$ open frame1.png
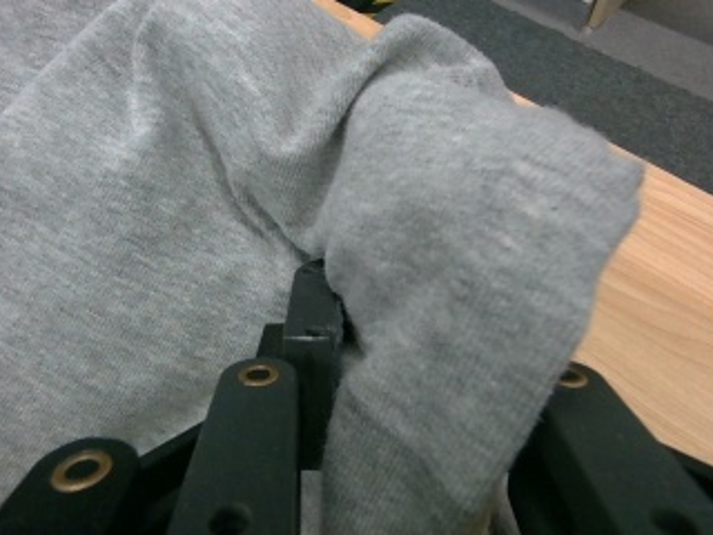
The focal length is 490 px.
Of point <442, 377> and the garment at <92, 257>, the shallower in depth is point <442, 377>.
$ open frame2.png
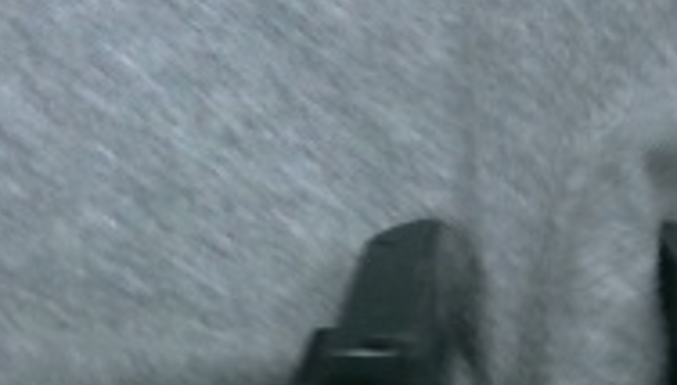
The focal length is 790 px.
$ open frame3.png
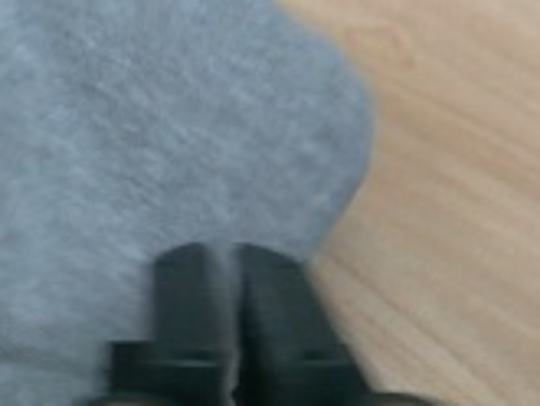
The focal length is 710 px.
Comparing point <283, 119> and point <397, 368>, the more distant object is point <397, 368>.
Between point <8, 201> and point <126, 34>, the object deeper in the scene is point <126, 34>.
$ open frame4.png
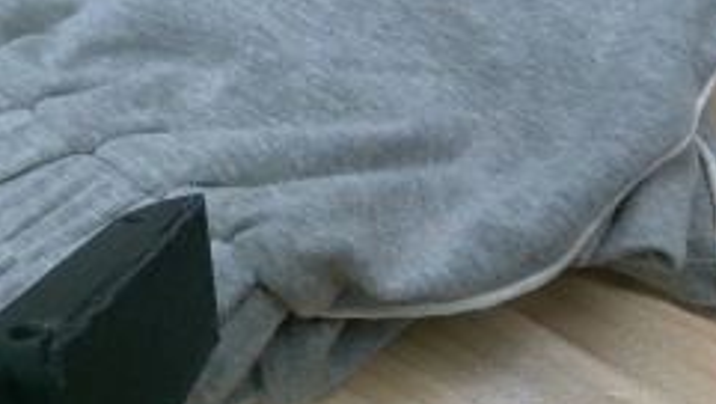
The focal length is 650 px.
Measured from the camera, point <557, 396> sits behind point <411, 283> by 2.6 centimeters.
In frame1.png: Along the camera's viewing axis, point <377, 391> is 7.4 centimeters out.
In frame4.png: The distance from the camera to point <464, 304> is 12.3 centimeters.
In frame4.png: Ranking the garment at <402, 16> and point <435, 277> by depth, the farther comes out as the garment at <402, 16>.
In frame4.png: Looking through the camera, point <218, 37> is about 15.0 centimeters away.
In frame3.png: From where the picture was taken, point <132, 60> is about 14.5 centimeters away.
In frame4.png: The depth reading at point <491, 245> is 11.7 centimeters.
